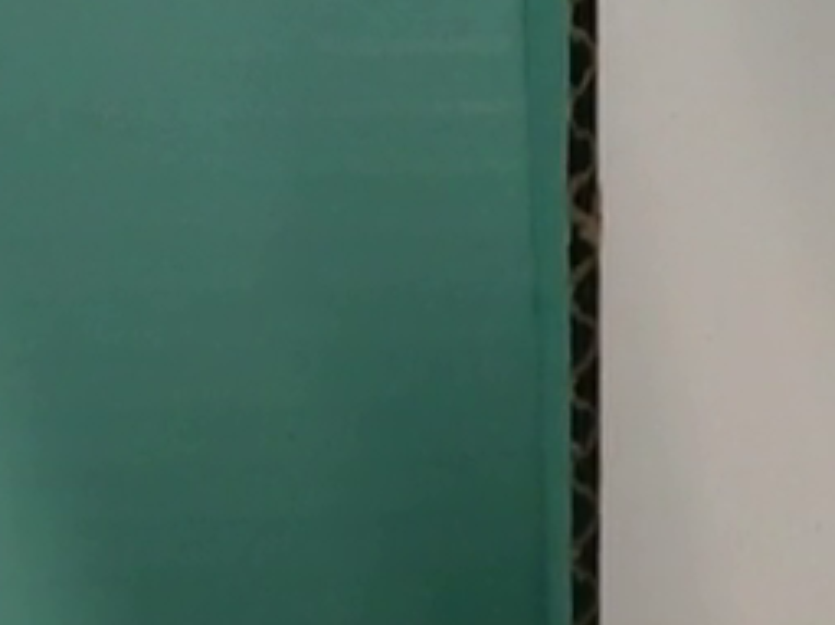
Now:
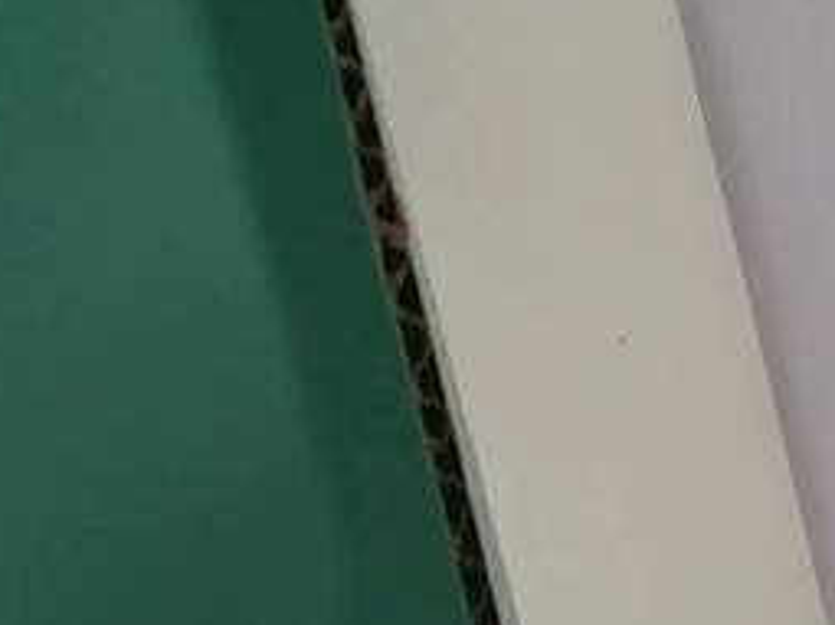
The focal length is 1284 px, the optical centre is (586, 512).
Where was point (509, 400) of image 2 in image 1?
out of view
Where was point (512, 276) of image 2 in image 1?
out of view
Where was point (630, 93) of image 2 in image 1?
out of view
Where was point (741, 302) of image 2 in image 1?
out of view
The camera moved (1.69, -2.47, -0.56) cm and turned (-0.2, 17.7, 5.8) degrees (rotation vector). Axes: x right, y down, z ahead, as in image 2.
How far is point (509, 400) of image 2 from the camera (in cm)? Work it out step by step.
In image 1: out of view, so can't triangulate
Depth: about 33.3 cm
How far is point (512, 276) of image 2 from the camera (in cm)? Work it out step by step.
In image 1: out of view, so can't triangulate
Depth: about 34.1 cm
